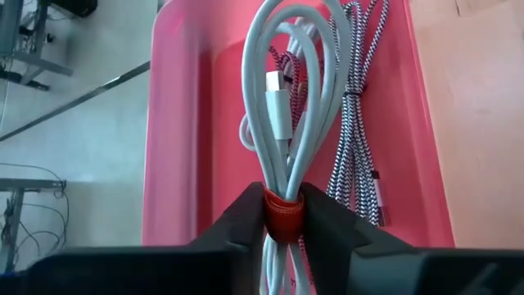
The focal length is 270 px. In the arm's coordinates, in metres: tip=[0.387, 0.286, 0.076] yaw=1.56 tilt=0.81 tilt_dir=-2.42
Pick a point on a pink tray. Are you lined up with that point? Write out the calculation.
Pink tray: at (177, 123)
Going straight down, the gripper lands at: (342, 200)
Error right in the image ≈ -0.134 m
Error up in the image ≈ 0.068 m
Image right, in the arm's axes = (cos(yaw), sin(yaw)) = (cos(1.56), sin(1.56)) = (0.011, 1.000)
Image up, in the arm's axes = (-sin(yaw), cos(yaw)) = (-1.000, 0.011)
Move = error right × image right + error up × image up = -0.134 × (0.011, 1.000) + 0.068 × (-1.000, 0.011) = (-0.069, -0.133) m
New position = tip + move = (0.387, 0.286) + (-0.069, -0.133) = (0.318, 0.153) m
Length of the move = √((-0.069)² + (-0.133)²) = 0.150 m
Lined up (within 0.02 m)? 0.150 ≥ 0.02, so no
